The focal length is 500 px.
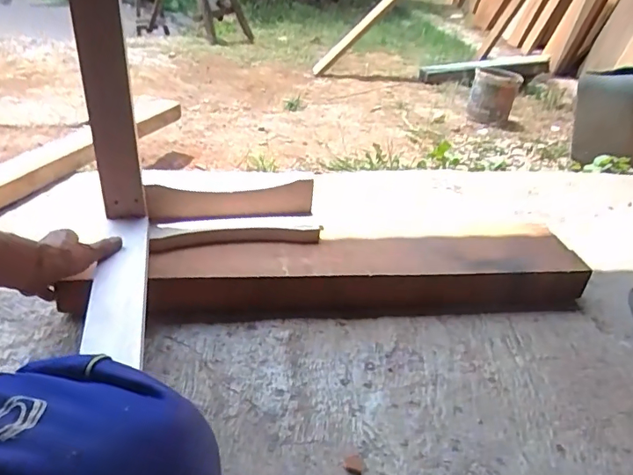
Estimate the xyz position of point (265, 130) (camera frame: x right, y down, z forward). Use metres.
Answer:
(-0.170, -0.359, 1.671)

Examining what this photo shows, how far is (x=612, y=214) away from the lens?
1.138 metres

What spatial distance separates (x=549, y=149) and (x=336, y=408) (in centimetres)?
157.6

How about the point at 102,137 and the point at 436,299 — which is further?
the point at 436,299

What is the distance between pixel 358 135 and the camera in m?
1.804

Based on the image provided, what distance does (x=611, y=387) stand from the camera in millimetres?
692

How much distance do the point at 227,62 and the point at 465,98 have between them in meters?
1.250

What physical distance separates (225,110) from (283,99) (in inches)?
10.15

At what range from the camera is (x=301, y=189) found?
2.800 ft

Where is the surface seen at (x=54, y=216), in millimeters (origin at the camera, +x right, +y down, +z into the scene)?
(-579, -46, 1099)

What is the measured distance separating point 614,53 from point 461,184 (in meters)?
1.486

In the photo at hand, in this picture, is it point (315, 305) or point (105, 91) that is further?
point (315, 305)

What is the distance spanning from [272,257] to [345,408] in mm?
262

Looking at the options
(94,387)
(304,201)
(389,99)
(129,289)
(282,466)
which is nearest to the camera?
(94,387)

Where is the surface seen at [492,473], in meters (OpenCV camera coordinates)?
(0.202, 0.270, 0.569)

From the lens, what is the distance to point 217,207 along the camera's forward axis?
0.824 m

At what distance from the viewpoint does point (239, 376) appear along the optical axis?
2.176ft

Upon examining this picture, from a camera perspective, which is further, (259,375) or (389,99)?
(389,99)

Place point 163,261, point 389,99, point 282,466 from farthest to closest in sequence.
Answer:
point 389,99, point 163,261, point 282,466

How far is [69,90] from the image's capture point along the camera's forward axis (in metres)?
2.119

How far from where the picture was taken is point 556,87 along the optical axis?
2351 millimetres

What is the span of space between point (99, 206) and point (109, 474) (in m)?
0.955

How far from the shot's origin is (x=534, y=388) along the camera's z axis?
68.4cm
